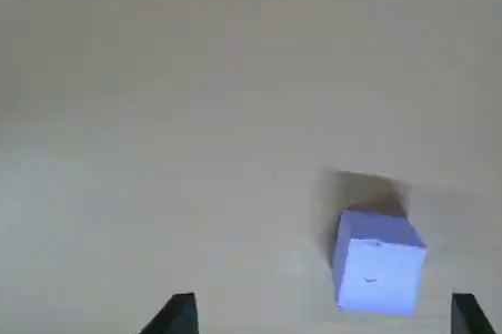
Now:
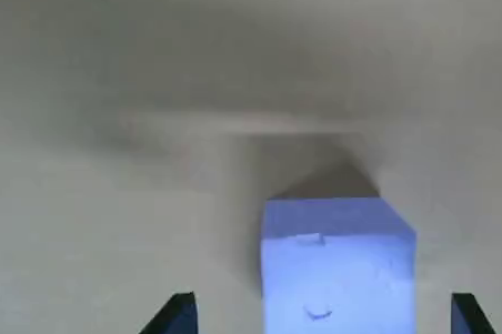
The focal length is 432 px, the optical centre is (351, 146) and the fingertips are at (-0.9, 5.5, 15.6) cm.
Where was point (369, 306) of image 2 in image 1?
[398, 281]
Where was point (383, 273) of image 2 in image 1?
[408, 266]
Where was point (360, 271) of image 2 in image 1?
[396, 263]
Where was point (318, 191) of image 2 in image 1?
[372, 208]
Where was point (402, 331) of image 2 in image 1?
[414, 295]
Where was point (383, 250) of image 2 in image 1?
[407, 253]
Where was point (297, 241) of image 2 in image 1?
[366, 242]
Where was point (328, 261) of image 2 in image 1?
[382, 255]
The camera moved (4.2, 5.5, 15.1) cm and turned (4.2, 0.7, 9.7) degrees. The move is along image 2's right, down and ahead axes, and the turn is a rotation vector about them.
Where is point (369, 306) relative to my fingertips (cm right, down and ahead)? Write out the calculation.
Same point in image 1: (398, 281)
Lens distortion: small
With the camera's turn undone = (398, 281) rotated by (-4.2, -0.7, -9.7) degrees = (419, 306)
Disparity in x = 419 - 369 = 50 px
Pixels from centre = 419 - 351 = 68 px
Depth = (focal length * move right - pixels from centre * move ahead) / disparity = (432 * 4.2 - 68 * 15.1) / 50 = (1814.4 - 1026.8) / 50 = 787.6 / 50 = 15.8 cm
Right of the camera = (x - centre x) * depth / focal length = (369 - 351) * 15.8 / 432 = 0.7 cm
Down from the camera = (y - centre y) * depth / focal length = (306 - 146) * 15.8 / 432 = 5.9 cm
Offset = (right, down, depth) - fingertips = (0.7, 5.9, 15.8) - (-0.9, 5.5, 15.6) = (1.6, 0.4, 0.2) cm
Is that point where the fingertips would close? yes
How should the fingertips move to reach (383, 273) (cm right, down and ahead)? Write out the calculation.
Same point in image 1: (408, 266)
Lens distortion: small
With the camera's turn undone = (408, 266) rotated by (-4.2, -0.7, -9.7) degrees = (426, 289)
Disparity in x = 426 - 383 = 43 px
Pixels from centre = 426 - 351 = 75 px
Depth = (focal length * move right - pixels from centre * move ahead) / disparity = (432 * 4.2 - 75 * 15.1) / 43 = (1814.4 - 1132.5) / 43 = 681.9 / 43 = 15.9 cm
Right of the camera = (x - centre x) * depth / focal length = (383 - 351) * 15.9 / 432 = 1.2 cm
Down from the camera = (y - centre y) * depth / focal length = (273 - 146) * 15.9 / 432 = 4.7 cm
Offset = (right, down, depth) - fingertips = (1.2, 4.7, 15.9) - (-0.9, 5.5, 15.6) = (2.1, -0.8, 0.3) cm
Is that point where the fingertips would close? maybe
